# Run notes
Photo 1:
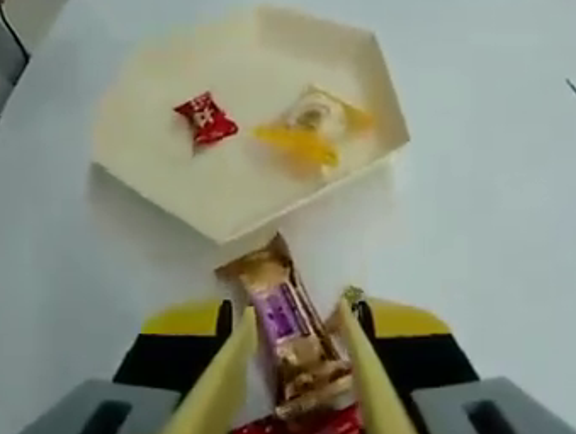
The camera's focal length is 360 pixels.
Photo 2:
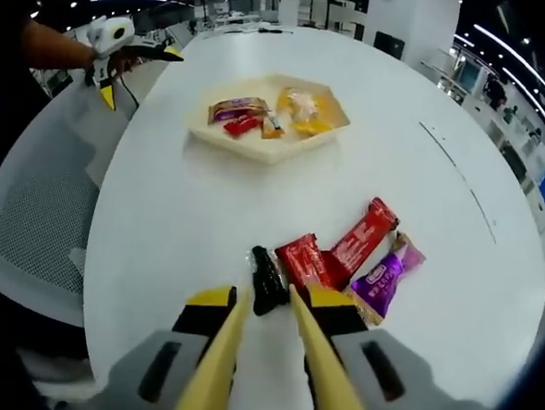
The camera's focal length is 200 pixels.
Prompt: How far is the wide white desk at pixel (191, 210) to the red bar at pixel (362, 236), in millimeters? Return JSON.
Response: {"value_mm": 160}

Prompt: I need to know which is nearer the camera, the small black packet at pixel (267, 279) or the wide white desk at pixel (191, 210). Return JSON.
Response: {"value": "small black packet"}

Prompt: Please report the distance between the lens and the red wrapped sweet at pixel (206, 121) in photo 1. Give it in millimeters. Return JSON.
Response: {"value_mm": 226}

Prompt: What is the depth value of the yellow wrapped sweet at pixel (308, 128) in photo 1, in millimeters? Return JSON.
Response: {"value_mm": 205}

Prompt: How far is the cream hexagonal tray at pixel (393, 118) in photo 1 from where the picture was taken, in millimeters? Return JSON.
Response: {"value_mm": 207}

